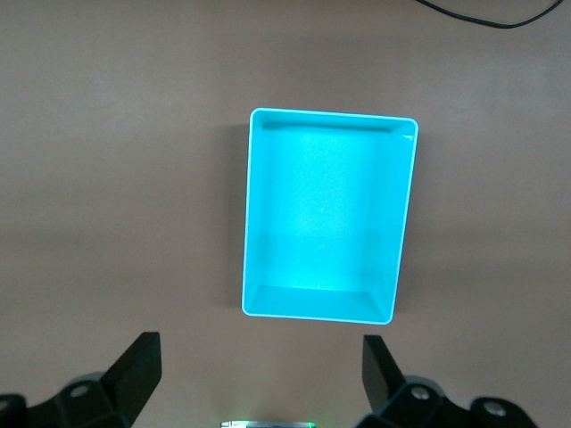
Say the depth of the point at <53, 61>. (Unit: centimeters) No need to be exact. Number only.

58

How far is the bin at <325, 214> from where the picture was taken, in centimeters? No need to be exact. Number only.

62

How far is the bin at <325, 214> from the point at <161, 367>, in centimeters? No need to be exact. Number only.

49

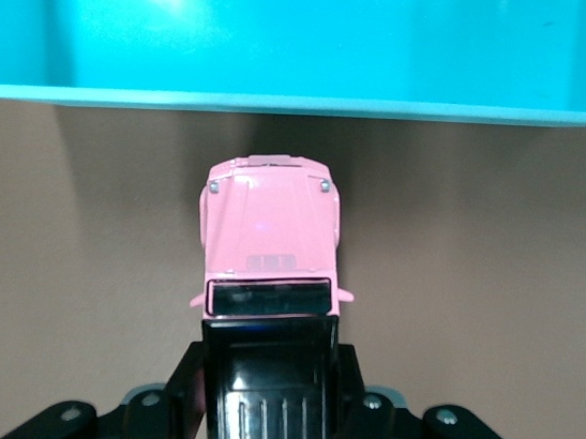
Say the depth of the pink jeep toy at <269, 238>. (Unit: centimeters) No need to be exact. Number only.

14

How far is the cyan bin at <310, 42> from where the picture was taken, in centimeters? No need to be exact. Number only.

23

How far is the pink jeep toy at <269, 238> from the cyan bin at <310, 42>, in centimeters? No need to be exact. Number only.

14

